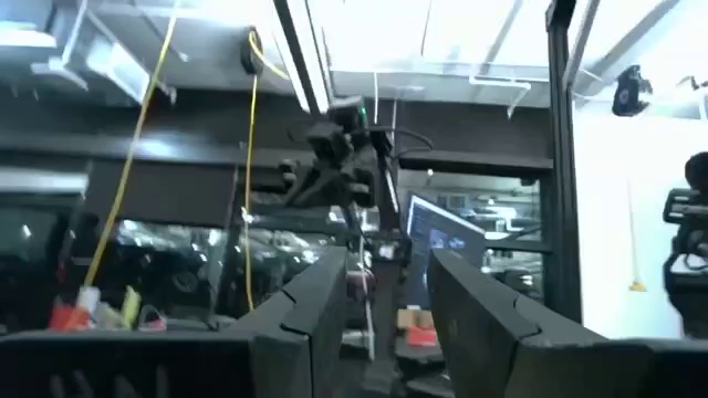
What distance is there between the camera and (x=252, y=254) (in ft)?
9.033

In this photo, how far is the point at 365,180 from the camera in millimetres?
538

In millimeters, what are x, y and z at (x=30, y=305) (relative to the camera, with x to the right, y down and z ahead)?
(-2219, 697, 2408)

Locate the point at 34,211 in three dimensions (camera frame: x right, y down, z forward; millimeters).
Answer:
(-2385, 64, 2621)

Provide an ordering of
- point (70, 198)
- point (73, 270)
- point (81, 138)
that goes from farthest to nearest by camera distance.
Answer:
point (81, 138), point (70, 198), point (73, 270)

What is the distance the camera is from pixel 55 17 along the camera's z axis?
2387 mm

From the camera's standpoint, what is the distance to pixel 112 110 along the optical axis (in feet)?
9.854

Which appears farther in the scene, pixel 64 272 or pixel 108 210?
pixel 108 210

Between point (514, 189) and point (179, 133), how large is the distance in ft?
8.934

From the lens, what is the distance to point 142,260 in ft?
8.865

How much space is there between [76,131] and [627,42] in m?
4.124

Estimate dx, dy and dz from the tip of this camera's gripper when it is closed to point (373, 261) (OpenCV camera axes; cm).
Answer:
(2.4, 10.4, 64.4)

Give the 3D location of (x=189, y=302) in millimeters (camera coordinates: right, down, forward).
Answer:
(-1238, 734, 2633)

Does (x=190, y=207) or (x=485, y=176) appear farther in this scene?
(x=190, y=207)

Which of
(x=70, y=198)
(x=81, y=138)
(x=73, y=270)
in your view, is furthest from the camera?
(x=81, y=138)

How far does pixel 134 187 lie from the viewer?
285.5cm

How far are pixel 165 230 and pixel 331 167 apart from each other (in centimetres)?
266.8

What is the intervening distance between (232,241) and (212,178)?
0.558m

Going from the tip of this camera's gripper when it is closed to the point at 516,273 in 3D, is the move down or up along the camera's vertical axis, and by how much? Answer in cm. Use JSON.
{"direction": "down", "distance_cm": 42.6}

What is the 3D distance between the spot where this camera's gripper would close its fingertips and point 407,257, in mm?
669

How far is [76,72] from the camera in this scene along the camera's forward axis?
2592mm

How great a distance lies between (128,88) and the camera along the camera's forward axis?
9.166ft

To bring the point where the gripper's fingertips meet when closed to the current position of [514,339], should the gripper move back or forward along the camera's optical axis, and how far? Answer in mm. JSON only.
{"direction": "back", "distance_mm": 52}

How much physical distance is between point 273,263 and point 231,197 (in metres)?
0.642

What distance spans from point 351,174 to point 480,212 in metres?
2.221

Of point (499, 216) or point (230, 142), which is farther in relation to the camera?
point (230, 142)

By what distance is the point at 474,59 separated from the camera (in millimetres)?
2627
